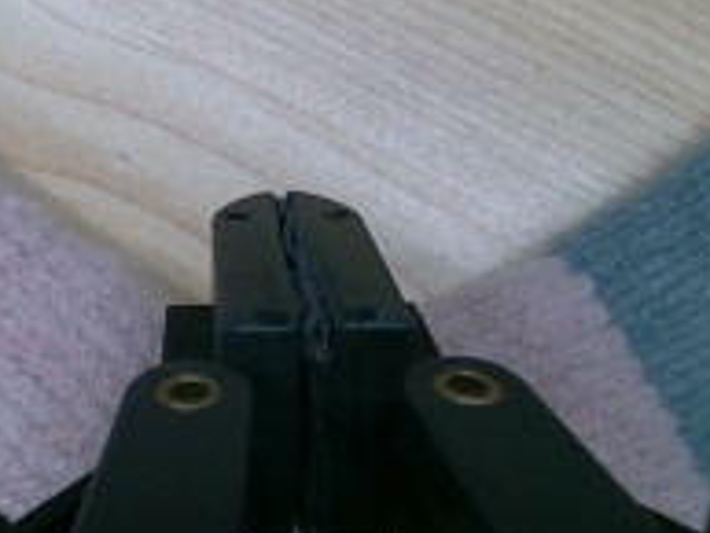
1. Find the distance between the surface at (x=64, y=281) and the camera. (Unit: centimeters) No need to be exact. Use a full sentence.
Relative to the camera, the surface at (x=64, y=281) sits at a depth of 10 centimeters.
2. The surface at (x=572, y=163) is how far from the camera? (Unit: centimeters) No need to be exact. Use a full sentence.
The surface at (x=572, y=163) sits 14 centimeters from the camera.
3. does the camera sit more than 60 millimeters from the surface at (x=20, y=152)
Yep.
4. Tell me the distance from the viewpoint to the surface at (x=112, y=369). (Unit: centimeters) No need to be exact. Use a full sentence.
The distance from the camera to the surface at (x=112, y=369) is 9 centimeters.
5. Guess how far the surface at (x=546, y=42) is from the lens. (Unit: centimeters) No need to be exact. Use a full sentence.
The z-distance from the camera to the surface at (x=546, y=42) is 15 centimeters.
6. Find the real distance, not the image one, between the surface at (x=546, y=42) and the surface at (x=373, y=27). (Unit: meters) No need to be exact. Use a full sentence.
The Euclidean distance from the surface at (x=546, y=42) to the surface at (x=373, y=27) measures 0.03 meters.
